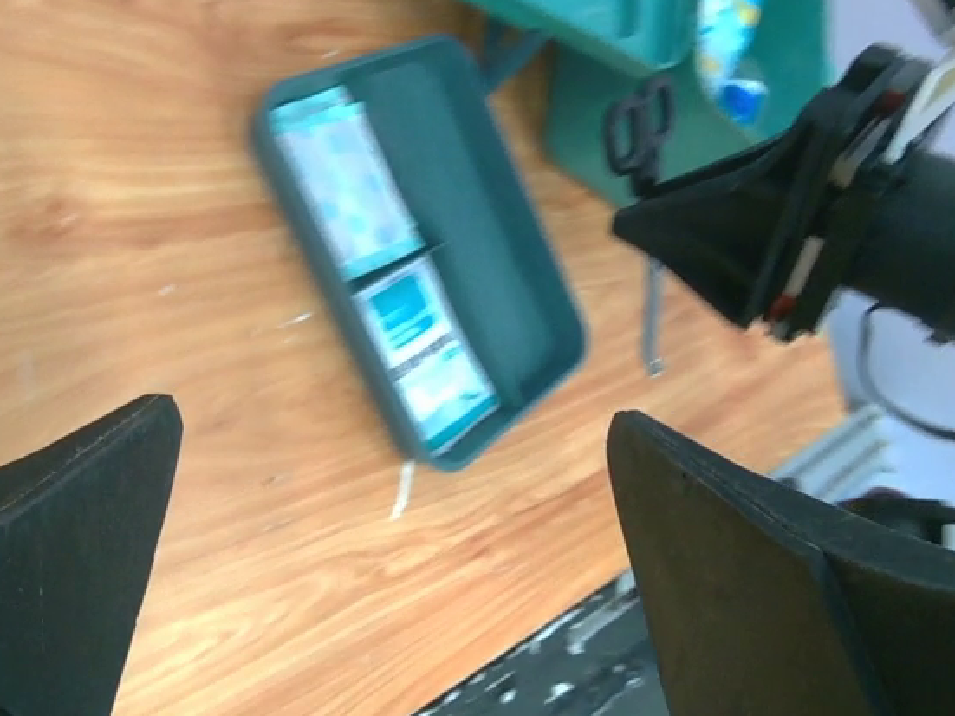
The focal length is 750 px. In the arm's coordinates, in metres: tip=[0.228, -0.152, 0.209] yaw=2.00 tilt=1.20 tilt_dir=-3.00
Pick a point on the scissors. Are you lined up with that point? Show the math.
Scissors: at (642, 113)
Going straight down, the gripper lands at: (109, 456)
Gap right in the picture ≈ 0.168 m
Gap up in the picture ≈ 0.148 m
Picture right, in the arm's axes = (cos(yaw), sin(yaw)) = (cos(2.00), sin(2.00)) = (-0.416, 0.909)
Picture up, in the arm's axes = (-sin(yaw), cos(yaw)) = (-0.909, -0.416)
Move = gap right * picture right + gap up * picture up = 0.168 * (-0.416, 0.909) + 0.148 * (-0.909, -0.416) = (-0.204, 0.091) m
New position = tip + move = (0.228, -0.152) + (-0.204, 0.091) = (0.024, -0.061) m
Distance to move = sqrt((-0.204)^2 + 0.091^2) = 0.223 m
Lined up (within 0.02 m)? 0.223 >= 0.02, so no
